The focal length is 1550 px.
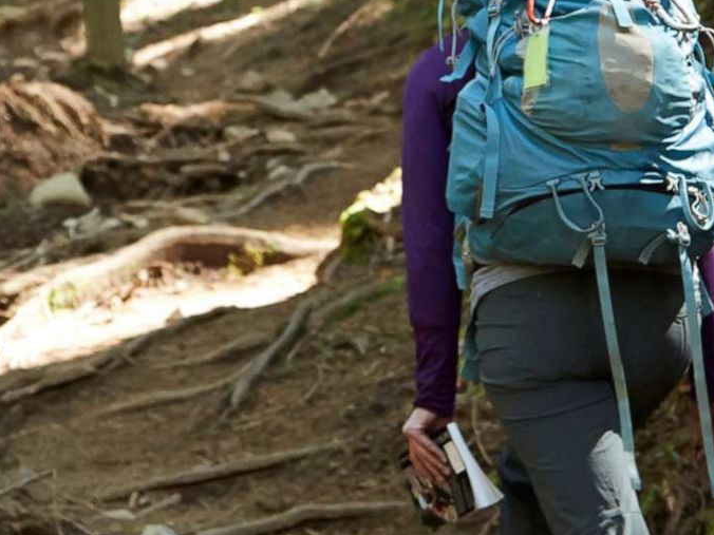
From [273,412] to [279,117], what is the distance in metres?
5.10

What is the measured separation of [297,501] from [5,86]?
19.2ft

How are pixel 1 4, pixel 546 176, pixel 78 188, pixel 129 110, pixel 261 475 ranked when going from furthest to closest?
pixel 1 4
pixel 129 110
pixel 78 188
pixel 261 475
pixel 546 176

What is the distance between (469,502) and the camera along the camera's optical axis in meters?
3.43

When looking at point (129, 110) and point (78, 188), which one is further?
point (129, 110)

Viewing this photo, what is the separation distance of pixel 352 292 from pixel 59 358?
62.0 inches

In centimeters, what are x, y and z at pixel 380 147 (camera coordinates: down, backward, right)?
(-82, -1067, 16)

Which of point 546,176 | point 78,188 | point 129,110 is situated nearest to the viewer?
point 546,176

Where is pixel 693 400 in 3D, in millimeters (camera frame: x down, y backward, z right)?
(391, -4666, 980)

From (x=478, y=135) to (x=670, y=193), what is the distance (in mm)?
398

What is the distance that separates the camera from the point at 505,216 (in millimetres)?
3166

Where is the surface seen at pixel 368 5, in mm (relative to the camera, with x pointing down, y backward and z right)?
(-2182, -13072, 85)

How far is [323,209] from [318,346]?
2699 millimetres

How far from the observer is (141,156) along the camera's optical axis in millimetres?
10766

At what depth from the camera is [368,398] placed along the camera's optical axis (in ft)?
21.0

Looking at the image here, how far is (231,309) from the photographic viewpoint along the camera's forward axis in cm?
804

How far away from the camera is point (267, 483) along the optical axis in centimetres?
612

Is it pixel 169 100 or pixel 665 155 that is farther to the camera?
pixel 169 100

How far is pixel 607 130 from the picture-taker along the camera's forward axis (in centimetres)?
315

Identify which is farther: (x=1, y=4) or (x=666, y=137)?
(x=1, y=4)

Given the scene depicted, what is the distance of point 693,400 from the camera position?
4.67 m

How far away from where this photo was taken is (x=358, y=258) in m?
7.82

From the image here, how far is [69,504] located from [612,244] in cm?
339
